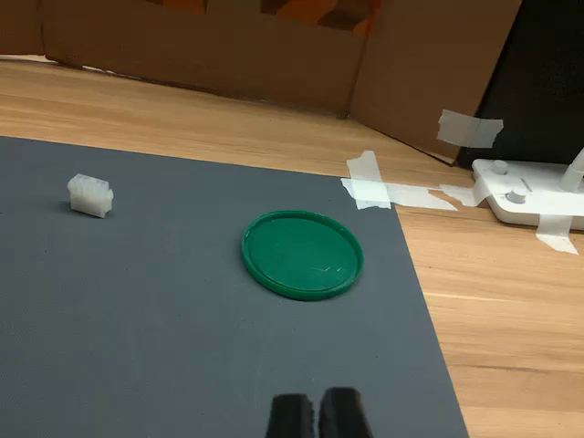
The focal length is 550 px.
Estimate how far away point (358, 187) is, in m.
0.48
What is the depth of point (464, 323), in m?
0.38
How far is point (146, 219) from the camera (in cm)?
40.0
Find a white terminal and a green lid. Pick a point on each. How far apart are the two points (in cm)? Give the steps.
White terminal: at (91, 195), depth ≈ 38.4 cm
Green lid: at (303, 254), depth ≈ 39.6 cm
Gap across the image ≈ 15.2 cm
Depth gap = 39.6 - 38.4 = 1.2 cm
Total distance = sqrt(gap across the image^2 + depth gap^2) = sqrt(15.2^2 + 1.2^2) = 15.2 cm
